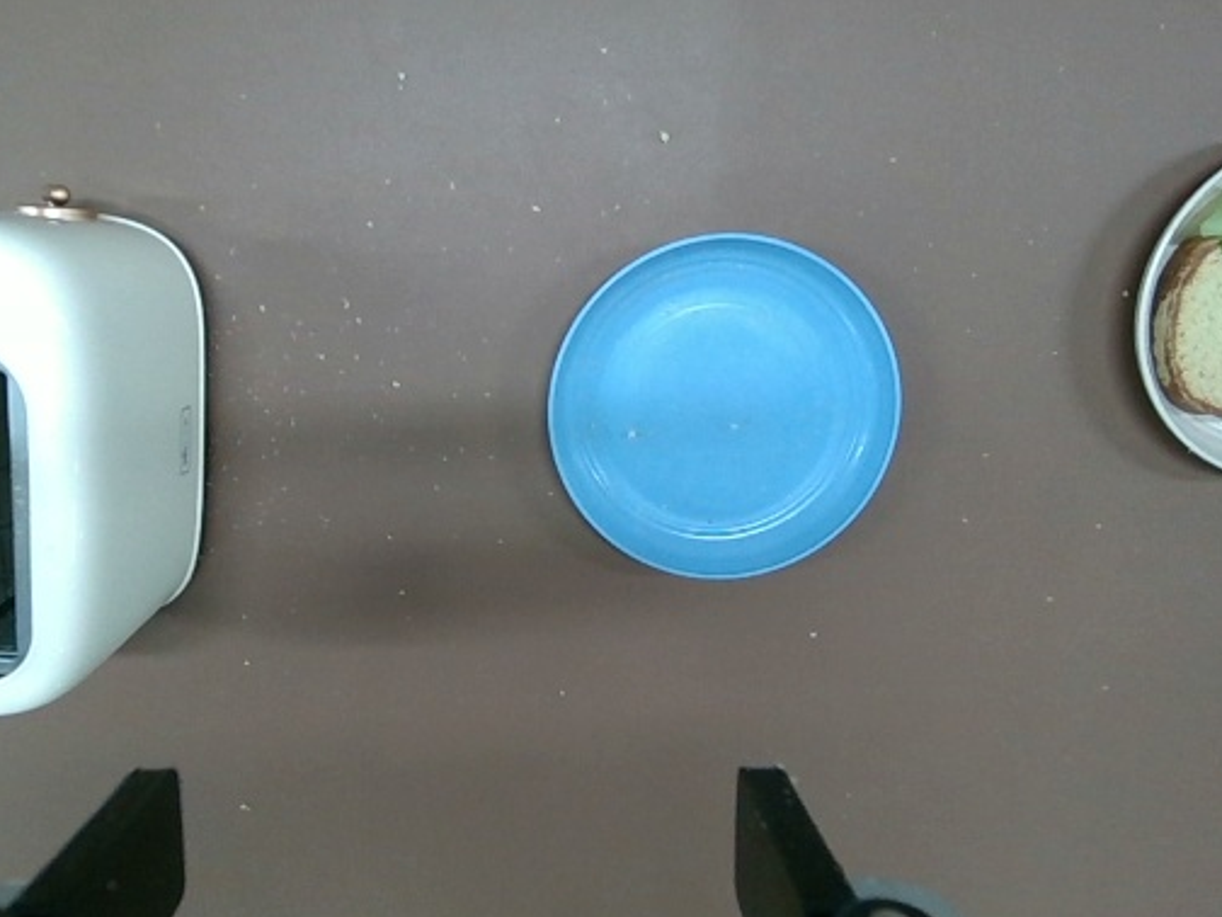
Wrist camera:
**If the camera had to dodge the toaster, which way should it dodge, right or left?**
right

**If this photo were rotated 180 degrees, which side would the toaster be on, left or right?**
right

